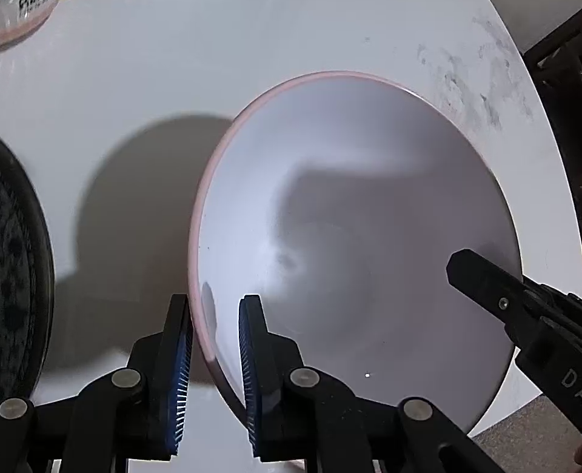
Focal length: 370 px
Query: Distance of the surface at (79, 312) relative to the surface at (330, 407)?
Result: 14.4 cm
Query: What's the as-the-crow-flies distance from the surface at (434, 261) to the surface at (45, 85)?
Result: 24.5 cm
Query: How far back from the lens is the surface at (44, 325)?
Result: 13.2 cm
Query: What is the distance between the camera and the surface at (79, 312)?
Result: 16.1 cm
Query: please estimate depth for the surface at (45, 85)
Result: 17.5 cm
